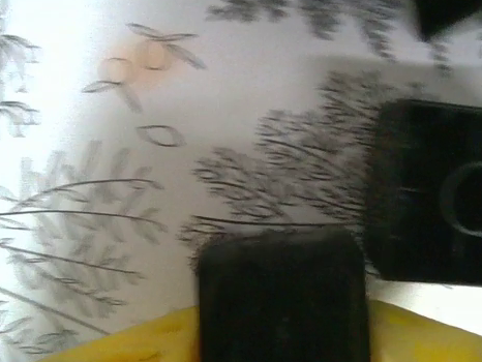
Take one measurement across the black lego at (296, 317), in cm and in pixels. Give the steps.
Real span ≈ 3.2 cm
Edges: (199, 323), (368, 314)
Span in the image = √((368 - 199)² + (323 - 314)²) = 169 px
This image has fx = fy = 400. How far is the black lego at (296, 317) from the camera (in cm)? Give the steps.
Depth = focal length × real span / span in the image = 400 × 3.2 / 169 = 7.6 cm
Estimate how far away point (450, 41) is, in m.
0.088
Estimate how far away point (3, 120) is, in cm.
8.9
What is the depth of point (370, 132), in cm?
9.1
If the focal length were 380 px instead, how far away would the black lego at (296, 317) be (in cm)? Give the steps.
Depth = focal length × real span / span in the image = 380 × 3.2 / 169 = 7.2 cm
